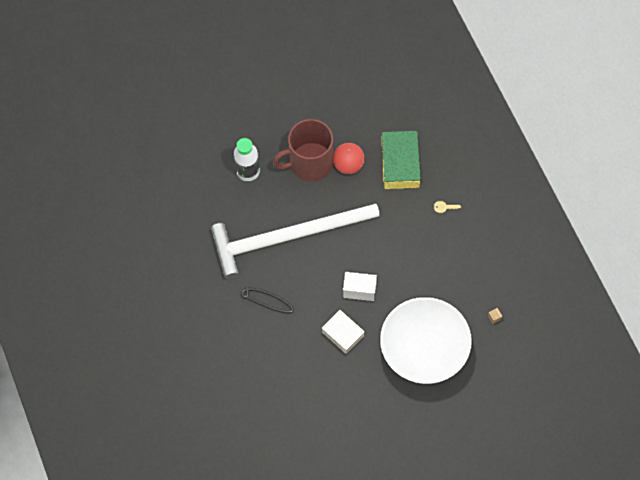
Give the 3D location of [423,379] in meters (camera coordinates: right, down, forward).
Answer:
(0.196, 0.264, 2.781)

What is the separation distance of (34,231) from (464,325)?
2.880ft

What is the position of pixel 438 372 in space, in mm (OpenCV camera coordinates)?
(226, 252, 2799)

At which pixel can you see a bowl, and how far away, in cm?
(425, 340), 283.5 cm

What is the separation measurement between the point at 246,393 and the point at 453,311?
16.71 inches

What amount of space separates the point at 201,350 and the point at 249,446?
0.701 feet

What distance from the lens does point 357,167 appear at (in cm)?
294.6

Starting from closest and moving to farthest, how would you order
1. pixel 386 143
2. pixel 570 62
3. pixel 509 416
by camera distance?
pixel 509 416 → pixel 386 143 → pixel 570 62

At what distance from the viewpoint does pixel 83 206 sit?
2.964m

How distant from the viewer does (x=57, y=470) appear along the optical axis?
2.751m

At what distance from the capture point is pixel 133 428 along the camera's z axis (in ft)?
9.123

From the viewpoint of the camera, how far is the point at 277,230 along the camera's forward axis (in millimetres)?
2914

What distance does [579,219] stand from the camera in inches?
153.53

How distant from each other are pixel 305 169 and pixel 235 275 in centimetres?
25.4

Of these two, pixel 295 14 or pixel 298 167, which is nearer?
pixel 298 167

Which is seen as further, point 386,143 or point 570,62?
point 570,62

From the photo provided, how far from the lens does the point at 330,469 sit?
2743mm

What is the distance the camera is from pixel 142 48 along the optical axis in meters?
3.107
